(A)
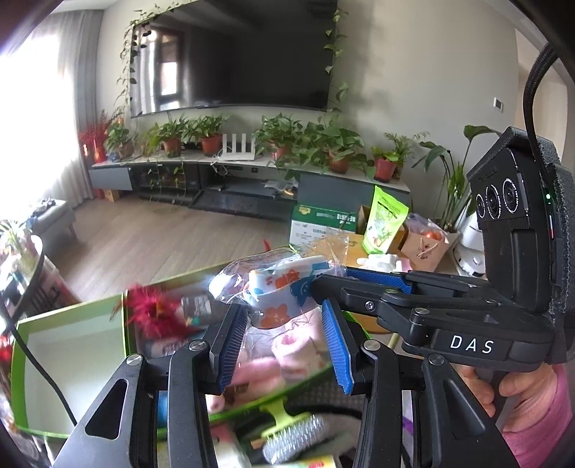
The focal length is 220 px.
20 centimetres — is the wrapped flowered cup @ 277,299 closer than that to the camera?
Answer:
yes
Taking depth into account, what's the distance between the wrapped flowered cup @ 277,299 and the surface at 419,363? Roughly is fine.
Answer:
approximately 8 centimetres
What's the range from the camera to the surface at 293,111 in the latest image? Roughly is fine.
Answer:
approximately 123 centimetres
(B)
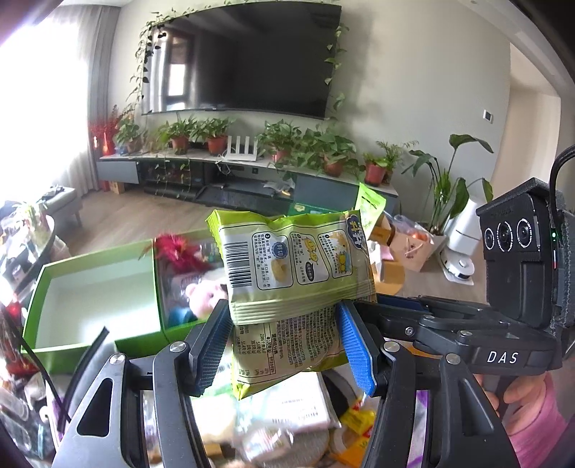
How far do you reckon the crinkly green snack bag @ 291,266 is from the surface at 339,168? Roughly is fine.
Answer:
approximately 132 centimetres
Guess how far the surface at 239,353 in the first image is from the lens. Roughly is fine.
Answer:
approximately 22 centimetres
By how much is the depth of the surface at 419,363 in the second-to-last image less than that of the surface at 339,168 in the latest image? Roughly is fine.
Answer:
122 centimetres
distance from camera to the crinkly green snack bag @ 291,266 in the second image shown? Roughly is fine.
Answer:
approximately 11 centimetres
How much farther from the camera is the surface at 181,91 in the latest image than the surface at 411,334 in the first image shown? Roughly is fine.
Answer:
125 centimetres
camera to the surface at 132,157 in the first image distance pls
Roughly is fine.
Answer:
approximately 144 centimetres
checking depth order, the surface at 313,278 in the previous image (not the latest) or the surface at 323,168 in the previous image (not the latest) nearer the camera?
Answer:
the surface at 313,278 in the previous image (not the latest)
